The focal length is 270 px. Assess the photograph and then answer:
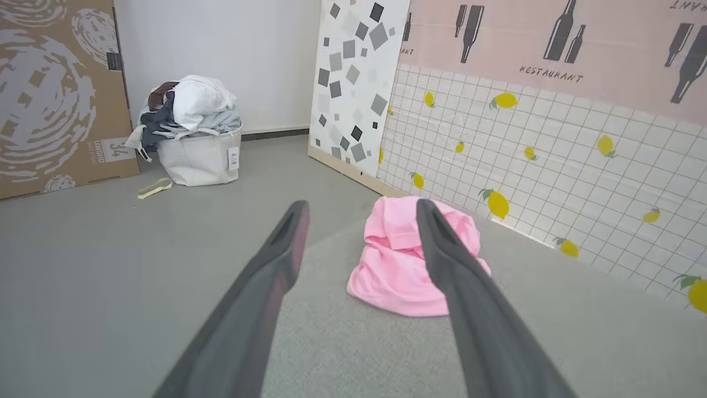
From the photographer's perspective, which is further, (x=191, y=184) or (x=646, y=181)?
(x=191, y=184)

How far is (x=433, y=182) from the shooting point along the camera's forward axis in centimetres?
116.9

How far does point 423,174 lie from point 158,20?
5.096 feet

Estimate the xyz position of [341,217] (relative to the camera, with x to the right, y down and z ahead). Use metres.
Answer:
(-0.052, 0.133, 1.203)

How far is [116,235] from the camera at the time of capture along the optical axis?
3.136ft

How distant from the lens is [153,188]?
1261 millimetres

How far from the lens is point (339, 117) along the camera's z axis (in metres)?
1.48

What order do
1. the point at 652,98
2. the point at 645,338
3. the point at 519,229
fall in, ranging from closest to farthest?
the point at 645,338 → the point at 652,98 → the point at 519,229

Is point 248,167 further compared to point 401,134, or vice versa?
point 248,167

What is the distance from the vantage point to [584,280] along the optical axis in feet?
1.33

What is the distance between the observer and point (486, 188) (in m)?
1.01

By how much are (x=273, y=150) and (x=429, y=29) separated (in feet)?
4.10

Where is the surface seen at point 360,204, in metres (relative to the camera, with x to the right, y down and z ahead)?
(0.038, 0.083, 1.313)

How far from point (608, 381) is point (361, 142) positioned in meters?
1.25

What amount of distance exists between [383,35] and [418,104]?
1.135 feet

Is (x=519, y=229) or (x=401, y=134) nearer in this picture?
(x=519, y=229)

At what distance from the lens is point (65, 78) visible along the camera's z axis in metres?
1.04

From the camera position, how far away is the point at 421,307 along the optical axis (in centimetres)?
31.5

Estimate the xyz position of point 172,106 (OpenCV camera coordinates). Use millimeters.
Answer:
(-770, -346, 1125)

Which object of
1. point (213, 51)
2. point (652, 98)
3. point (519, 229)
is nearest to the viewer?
point (652, 98)

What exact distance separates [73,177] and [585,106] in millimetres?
2043

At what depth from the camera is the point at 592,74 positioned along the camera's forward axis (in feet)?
2.40

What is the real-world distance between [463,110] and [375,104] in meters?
0.42
